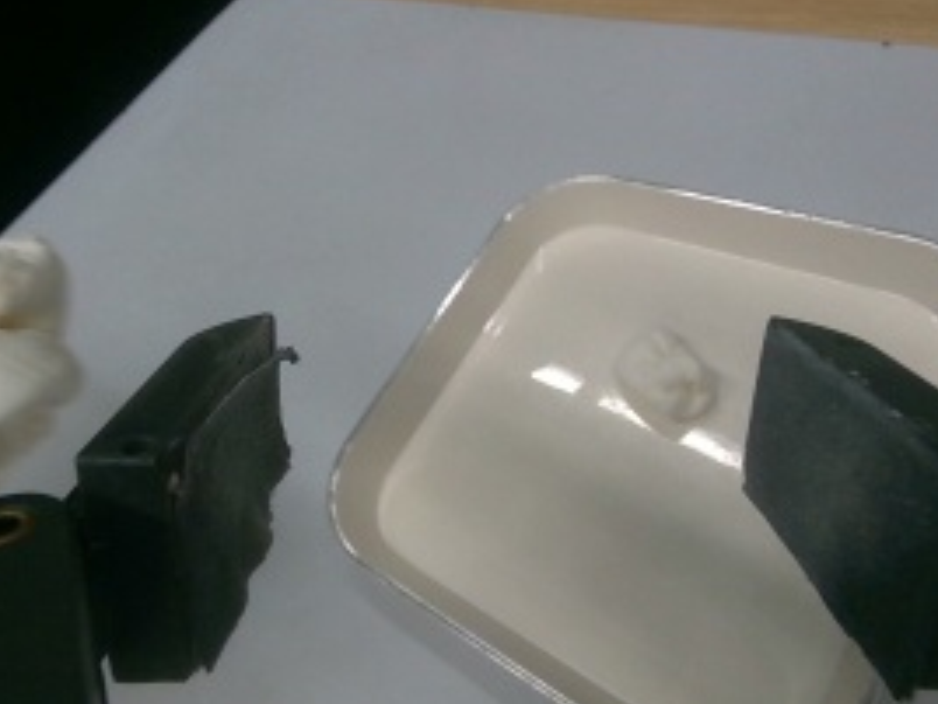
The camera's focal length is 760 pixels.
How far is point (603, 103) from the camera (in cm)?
31.1
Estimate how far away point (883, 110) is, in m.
0.255
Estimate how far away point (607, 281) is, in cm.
25.7
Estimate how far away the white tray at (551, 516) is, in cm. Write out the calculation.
Real span ≈ 15.2 cm
Edges: (562, 702), (746, 203)
Span in pixels = √((746 − 562)² + (702 − 203)²) = 532 px
Distance = focal length × real span ÷ span in pixels = 760 × 15.2 ÷ 532 = 21.7 cm
